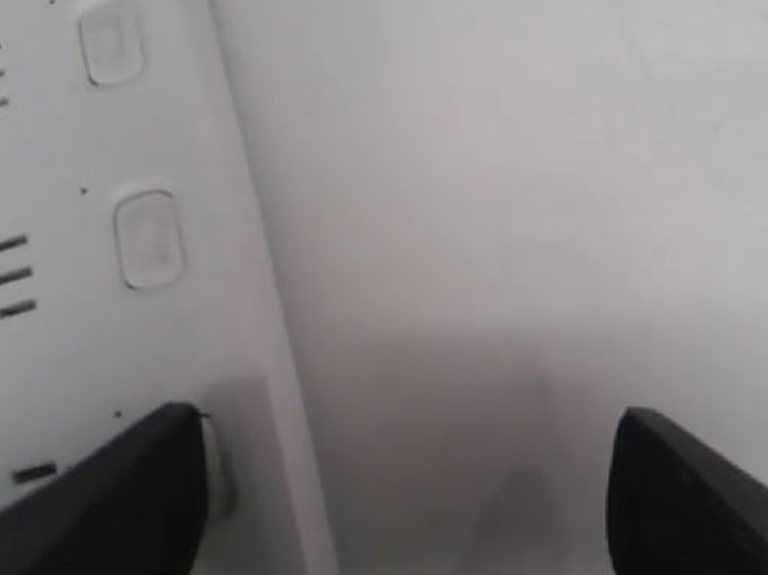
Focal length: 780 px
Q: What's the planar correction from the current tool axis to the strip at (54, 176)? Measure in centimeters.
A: 6.4 cm left, then 4.2 cm up
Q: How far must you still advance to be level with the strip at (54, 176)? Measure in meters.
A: 0.041 m
